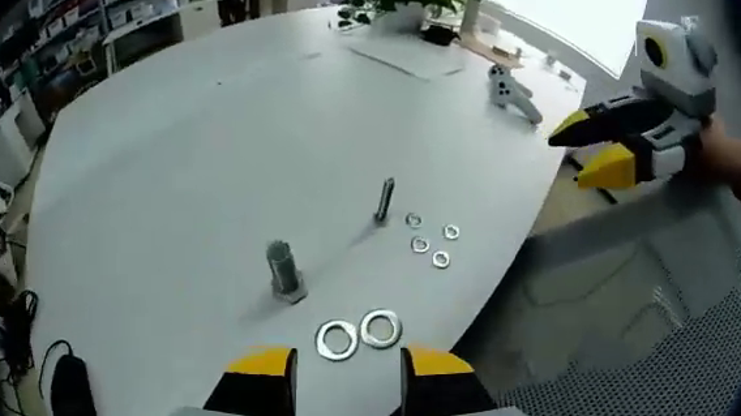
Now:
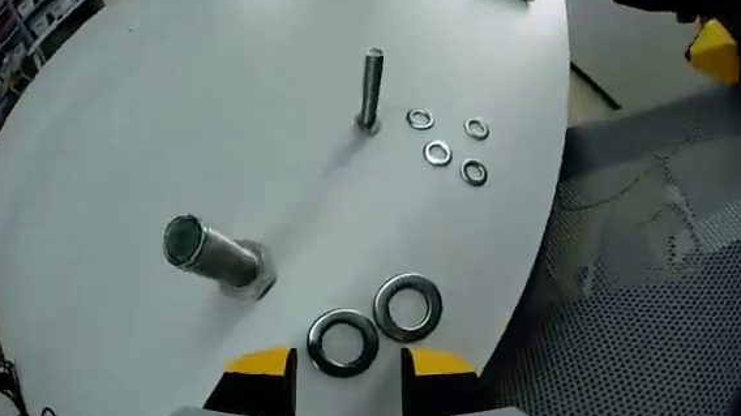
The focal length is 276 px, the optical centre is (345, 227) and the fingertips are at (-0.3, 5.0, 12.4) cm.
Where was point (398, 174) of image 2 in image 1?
[392, 254]
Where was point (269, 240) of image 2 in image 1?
[306, 273]
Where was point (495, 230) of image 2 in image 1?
[446, 297]
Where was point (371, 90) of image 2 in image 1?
[385, 200]
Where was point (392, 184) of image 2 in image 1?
[386, 258]
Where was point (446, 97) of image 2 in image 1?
[438, 206]
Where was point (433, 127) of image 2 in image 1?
[421, 227]
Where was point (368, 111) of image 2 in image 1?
[382, 211]
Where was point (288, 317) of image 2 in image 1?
[308, 319]
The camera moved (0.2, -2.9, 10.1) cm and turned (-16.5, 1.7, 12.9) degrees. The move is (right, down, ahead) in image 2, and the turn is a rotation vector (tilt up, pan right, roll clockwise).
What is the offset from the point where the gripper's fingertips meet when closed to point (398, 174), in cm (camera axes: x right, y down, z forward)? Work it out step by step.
Match in image 1: (392, 254)
Lens distortion: small
Without the rotation = (392, 254) rotated by (16.5, -1.7, -12.9) degrees = (380, 164)
Disparity in x = 380 − 398 = -18 px
Pixels from centre = 380 − 345 = 35 px
Depth = (focal length × move right − pixels from centre × move ahead) ÷ disparity = (276 × 0.2 − 35 × 10.1) ÷ (-18) = (55.2 − 353.5) ÷ (-18) = -298.3 ÷ (-18) = 16.6 cm
Right of the camera ≈ 3.3 cm
Down from the camera ≈ -3.3 cm
From the fingertips = (right, down, depth) − fingertips = (3.3, -3.3, 16.6) − (-0.3, 5.0, 12.4) = (3.6, -8.3, 4.2) cm
Would the fingertips close on that exact spot? no
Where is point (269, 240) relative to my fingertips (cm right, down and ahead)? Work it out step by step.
Match in image 1: (306, 273)
Lens distortion: small
Without the rotation = (306, 273) rotated by (16.5, -1.7, -12.9) degrees = (300, 202)
Disparity in y = 202 − 240 = -38 px
Pixels from centre = 202 − 227 = -25 px
Depth = (focal length × move down − pixels from centre × move ahead) ÷ disparity = (276 × (-2.9) − (-25) × 10.1) ÷ (-38) = (-800.4 − (-252.5)) ÷ (-38) = -547.9 ÷ (-38) = 14.4 cm
Right of the camera = (x − centre x) × depth ÷ focal length = (269 − 345) × 14.4 ÷ 276 = -4.0 cm
Down from the camera = (y − centre y) × depth ÷ focal length = (240 − 227) × 14.4 ÷ 276 = 0.7 cm
From the fingertips = (right, down, depth) − fingertips = (-4.0, 0.7, 14.4) − (-0.3, 5.0, 12.4) = (-3.7, -4.3, 2.0) cm
Would the fingertips close on that exact spot? no
